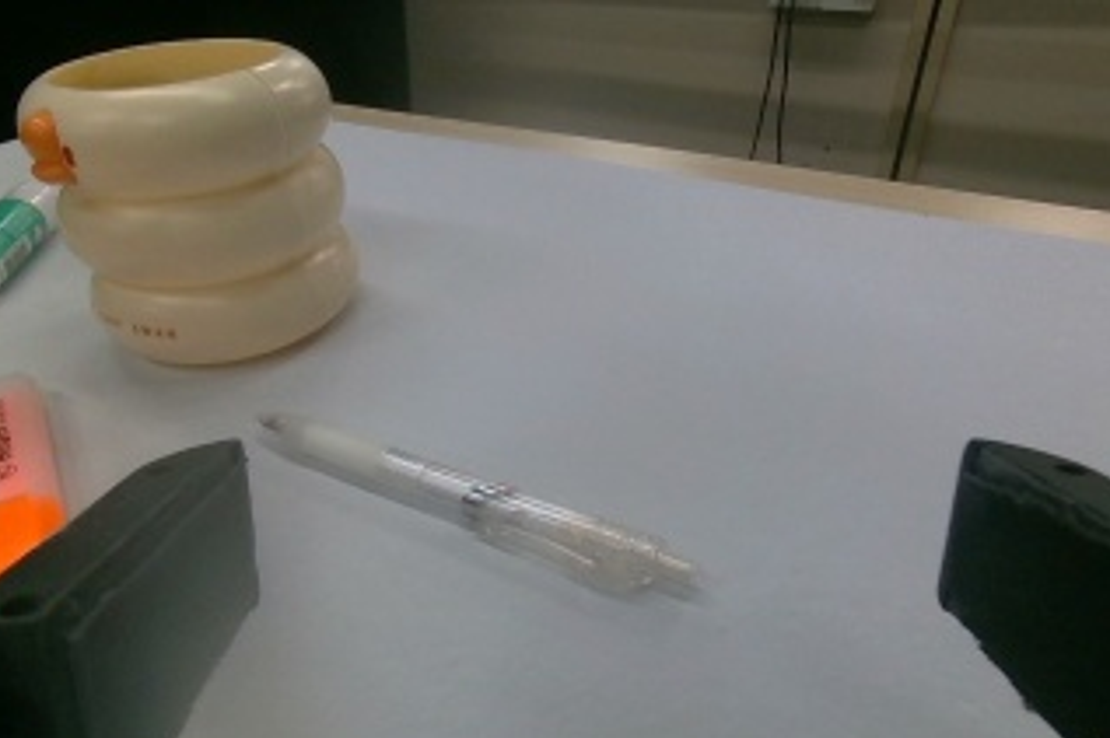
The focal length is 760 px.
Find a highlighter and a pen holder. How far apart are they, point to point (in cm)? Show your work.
Highlighter: at (12, 494), depth ≈ 20.9 cm
Pen holder: at (176, 127), depth ≈ 22.9 cm
Offset across the image ≈ 11.5 cm
Depth offset = 22.9 - 20.9 = 2.0 cm
Straight-line distance = √(offset across the image² + depth offset²) = √(11.5² + 2.0²) = 11.7 cm
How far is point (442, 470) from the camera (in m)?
0.22
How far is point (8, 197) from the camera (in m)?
0.37
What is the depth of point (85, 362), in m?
0.29
